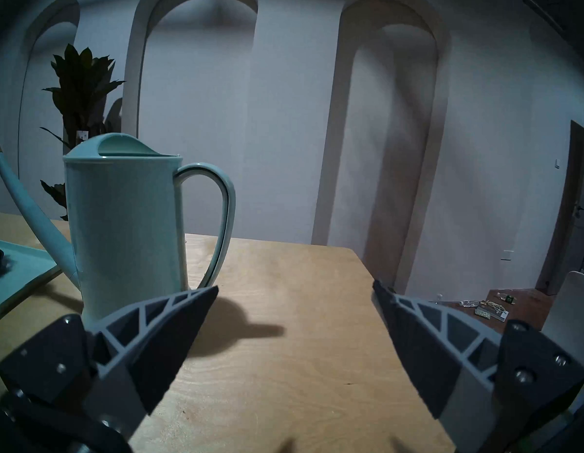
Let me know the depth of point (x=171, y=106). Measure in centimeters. roughly 151.1 cm
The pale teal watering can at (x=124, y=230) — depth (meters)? roughly 0.184 m
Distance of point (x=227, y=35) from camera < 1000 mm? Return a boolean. false
